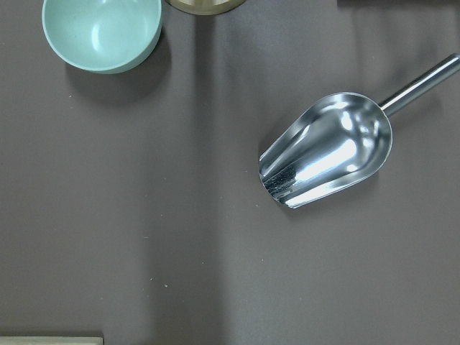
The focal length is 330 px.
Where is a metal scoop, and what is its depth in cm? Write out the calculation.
Position in the image: (338, 144)
Edge pixels: (348, 92), (383, 163)
Size in pixels = √((383 − 348)² + (163 − 92)²) = 79 px
Actual size ≈ 8.6 cm
Depth = focal length × actual size / size in pixels = 330 × 8.6 / 79 = 35.9 cm
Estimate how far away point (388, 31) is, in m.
0.401
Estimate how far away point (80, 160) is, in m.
0.412
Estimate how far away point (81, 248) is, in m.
0.404
